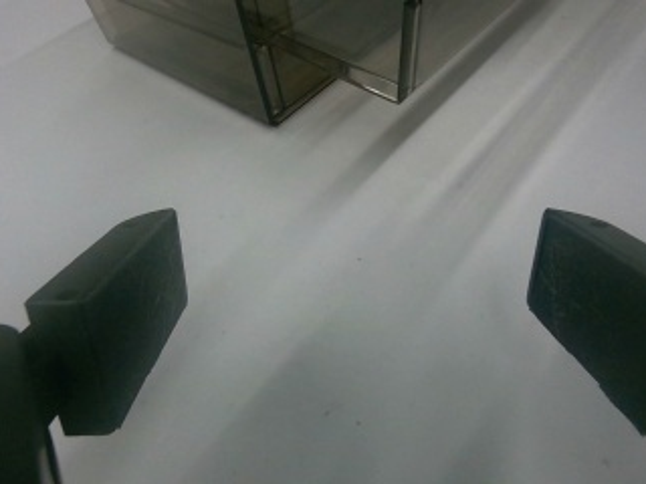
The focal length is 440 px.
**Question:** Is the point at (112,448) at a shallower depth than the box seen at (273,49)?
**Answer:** Yes

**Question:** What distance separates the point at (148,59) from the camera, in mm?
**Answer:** 220 mm

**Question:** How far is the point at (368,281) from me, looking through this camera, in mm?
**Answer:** 134 mm

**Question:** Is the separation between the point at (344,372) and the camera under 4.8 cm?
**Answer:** No

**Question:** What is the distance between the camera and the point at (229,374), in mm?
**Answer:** 121 mm

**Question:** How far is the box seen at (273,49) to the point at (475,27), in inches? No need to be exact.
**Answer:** 3 in

